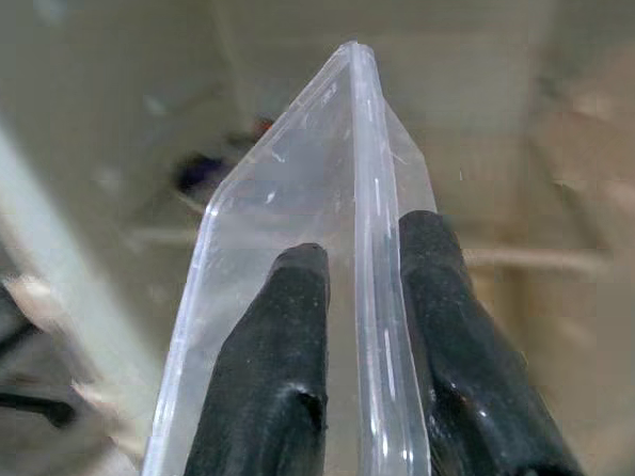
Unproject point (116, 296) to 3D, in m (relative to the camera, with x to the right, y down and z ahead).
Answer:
(-0.171, 0.050, 0.369)

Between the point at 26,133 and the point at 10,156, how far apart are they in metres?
0.019

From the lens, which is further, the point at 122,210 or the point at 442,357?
the point at 122,210

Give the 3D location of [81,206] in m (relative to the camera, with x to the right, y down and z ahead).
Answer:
(-0.178, -0.024, 0.325)

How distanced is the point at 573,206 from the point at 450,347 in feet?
1.251

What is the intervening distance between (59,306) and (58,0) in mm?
214

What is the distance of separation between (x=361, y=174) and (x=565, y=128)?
1.266 feet

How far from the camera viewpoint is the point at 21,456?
935 millimetres

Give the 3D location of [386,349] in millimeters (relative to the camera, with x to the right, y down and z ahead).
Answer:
(11, 18, 71)

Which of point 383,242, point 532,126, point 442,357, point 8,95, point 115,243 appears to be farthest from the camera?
point 532,126

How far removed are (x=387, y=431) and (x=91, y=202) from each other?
1.087ft

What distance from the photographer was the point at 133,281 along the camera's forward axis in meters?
0.386

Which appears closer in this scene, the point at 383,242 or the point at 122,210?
the point at 383,242

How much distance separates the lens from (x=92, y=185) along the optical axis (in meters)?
0.333

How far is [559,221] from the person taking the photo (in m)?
0.405

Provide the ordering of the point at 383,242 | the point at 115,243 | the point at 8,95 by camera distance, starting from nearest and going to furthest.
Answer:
the point at 383,242 < the point at 8,95 < the point at 115,243

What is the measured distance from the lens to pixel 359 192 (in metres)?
0.095

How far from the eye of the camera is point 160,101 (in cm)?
40.3

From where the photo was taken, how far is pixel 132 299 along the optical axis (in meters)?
0.387

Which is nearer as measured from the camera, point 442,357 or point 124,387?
point 442,357

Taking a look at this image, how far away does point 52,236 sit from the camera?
304mm

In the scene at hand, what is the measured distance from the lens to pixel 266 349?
6.2cm
